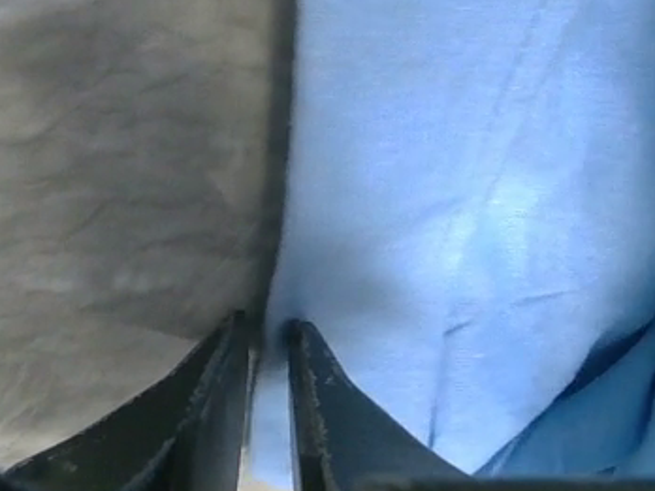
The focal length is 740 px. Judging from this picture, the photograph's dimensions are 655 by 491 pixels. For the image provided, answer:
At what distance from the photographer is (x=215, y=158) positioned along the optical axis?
126 mm

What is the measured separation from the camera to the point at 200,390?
0.345 ft

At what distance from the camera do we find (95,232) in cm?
12.2

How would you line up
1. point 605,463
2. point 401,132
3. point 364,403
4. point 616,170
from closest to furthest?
1. point 364,403
2. point 401,132
3. point 616,170
4. point 605,463

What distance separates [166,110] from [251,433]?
86mm

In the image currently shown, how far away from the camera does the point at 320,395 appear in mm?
101

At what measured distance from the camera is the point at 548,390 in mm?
188

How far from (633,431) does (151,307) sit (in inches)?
4.82

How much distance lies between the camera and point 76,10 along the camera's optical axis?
10.1 cm

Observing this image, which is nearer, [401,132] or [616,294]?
[401,132]

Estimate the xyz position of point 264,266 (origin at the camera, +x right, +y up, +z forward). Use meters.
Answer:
(-0.013, -0.004, 0.145)

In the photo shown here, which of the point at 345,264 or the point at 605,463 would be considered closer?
the point at 345,264

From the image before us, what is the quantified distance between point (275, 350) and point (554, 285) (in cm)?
6.5

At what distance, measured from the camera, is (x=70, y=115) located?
109mm

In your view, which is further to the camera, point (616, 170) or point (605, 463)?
point (605, 463)

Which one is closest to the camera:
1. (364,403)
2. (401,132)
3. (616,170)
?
(364,403)

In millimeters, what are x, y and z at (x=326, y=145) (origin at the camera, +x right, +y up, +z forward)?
(0, 18, 130)

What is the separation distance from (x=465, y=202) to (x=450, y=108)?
0.02 metres

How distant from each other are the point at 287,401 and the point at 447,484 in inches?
5.40

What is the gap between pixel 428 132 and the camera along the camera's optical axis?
135 mm

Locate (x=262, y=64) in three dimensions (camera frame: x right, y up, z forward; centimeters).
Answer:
(-1.1, 2.9, 12.0)

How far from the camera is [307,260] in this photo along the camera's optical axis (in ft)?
0.47
